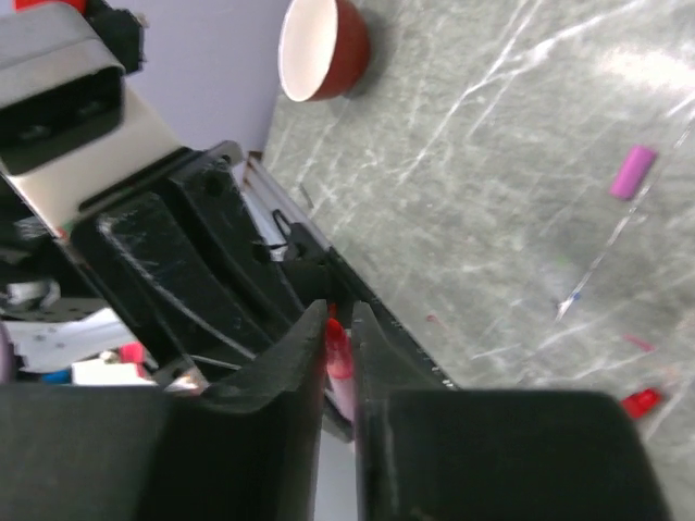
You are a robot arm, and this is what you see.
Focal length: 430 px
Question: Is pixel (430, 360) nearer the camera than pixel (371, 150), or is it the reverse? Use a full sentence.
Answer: Between pixel (430, 360) and pixel (371, 150), the one closer to the camera is pixel (430, 360).

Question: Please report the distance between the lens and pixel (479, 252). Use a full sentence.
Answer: Looking through the camera, pixel (479, 252) is about 34.7 centimetres away.

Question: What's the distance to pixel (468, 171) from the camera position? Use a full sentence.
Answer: The picture puts pixel (468, 171) at a depth of 35.3 centimetres.

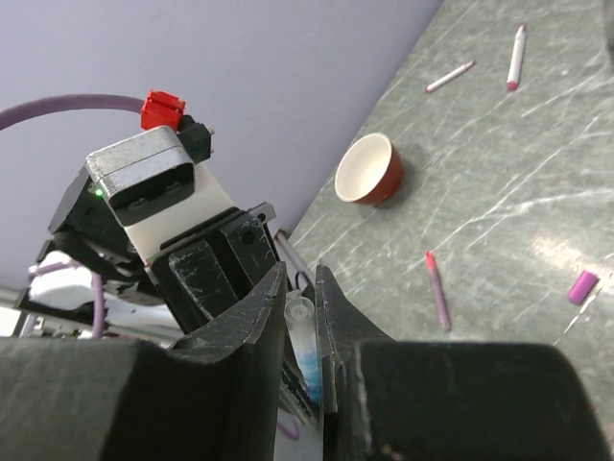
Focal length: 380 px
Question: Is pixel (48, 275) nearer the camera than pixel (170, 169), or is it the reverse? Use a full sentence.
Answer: Between pixel (48, 275) and pixel (170, 169), the one closer to the camera is pixel (170, 169).

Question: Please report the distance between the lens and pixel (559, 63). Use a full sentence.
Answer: Looking through the camera, pixel (559, 63) is about 46.6 centimetres away.

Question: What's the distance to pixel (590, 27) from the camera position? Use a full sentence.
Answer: The picture puts pixel (590, 27) at a depth of 45.4 centimetres.

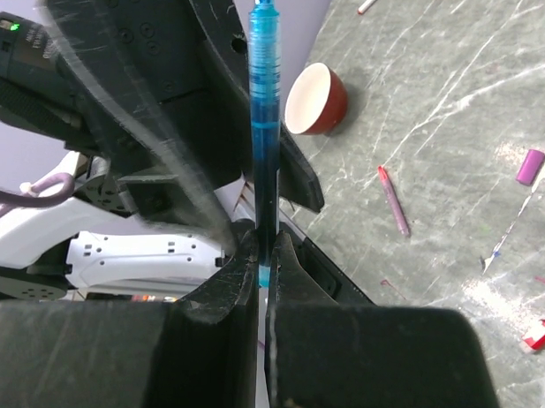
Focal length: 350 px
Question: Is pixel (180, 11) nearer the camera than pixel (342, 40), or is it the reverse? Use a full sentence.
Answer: Between pixel (180, 11) and pixel (342, 40), the one closer to the camera is pixel (180, 11).

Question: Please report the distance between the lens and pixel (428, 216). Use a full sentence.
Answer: Looking through the camera, pixel (428, 216) is about 39.4 centimetres away.

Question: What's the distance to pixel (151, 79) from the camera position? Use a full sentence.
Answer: The picture puts pixel (151, 79) at a depth of 15.9 centimetres.

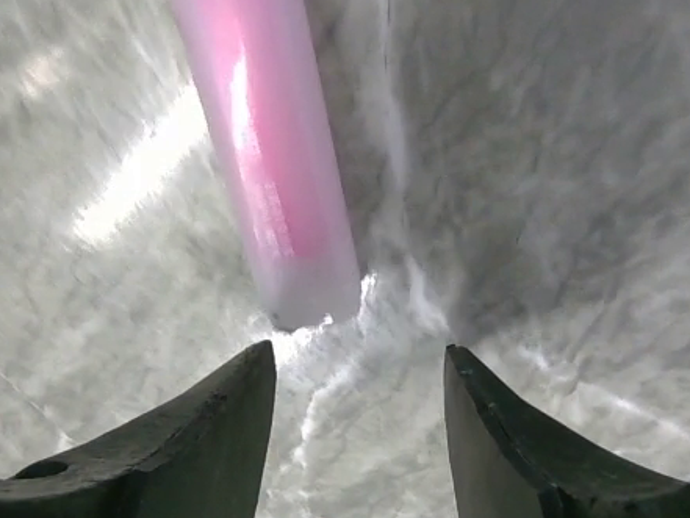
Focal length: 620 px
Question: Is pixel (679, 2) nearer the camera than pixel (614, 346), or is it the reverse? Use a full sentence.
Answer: Between pixel (679, 2) and pixel (614, 346), the one closer to the camera is pixel (679, 2).

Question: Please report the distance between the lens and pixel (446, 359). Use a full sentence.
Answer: Looking through the camera, pixel (446, 359) is about 14.1 centimetres away.

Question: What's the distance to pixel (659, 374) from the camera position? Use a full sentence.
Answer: The picture puts pixel (659, 374) at a depth of 15.0 centimetres.

